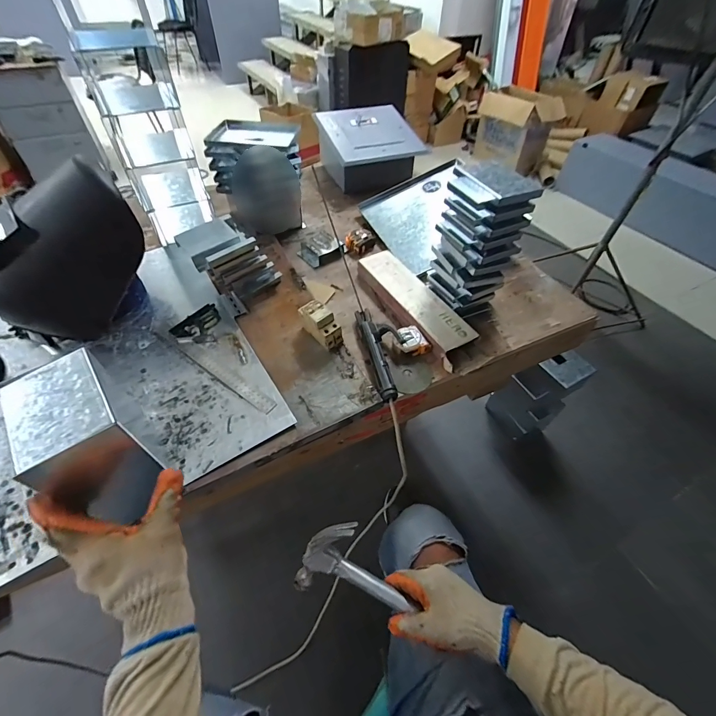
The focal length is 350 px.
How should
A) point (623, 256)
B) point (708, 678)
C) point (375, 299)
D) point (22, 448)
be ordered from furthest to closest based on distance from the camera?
point (623, 256)
point (708, 678)
point (375, 299)
point (22, 448)

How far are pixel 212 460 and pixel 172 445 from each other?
70 mm

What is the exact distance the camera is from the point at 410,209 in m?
0.906

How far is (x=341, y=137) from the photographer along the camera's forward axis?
3.295ft

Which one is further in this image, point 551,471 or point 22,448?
point 551,471

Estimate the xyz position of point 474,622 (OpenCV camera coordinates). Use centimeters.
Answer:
(14.9, 33.7, 44.0)

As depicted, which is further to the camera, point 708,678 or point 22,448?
point 708,678

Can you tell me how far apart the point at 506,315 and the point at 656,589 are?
956mm

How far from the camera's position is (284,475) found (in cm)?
114.8

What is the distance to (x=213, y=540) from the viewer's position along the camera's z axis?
41.40 inches

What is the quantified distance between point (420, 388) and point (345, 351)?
5.86 inches

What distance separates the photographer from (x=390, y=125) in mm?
1050

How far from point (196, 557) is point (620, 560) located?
1.255 metres

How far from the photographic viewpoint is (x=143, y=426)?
0.527 m

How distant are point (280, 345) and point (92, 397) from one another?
32.3 cm

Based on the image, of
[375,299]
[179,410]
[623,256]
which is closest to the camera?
[179,410]

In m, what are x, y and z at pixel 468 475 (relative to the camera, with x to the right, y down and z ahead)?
(0.369, 0.392, 1.154)

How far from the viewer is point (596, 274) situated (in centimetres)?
163.9

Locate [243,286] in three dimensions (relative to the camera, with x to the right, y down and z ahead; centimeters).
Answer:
(-24.0, -15.1, 72.3)

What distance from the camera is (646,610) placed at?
95.4 cm

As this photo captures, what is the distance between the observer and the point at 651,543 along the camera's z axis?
1.294m

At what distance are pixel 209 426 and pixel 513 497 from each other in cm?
98.1
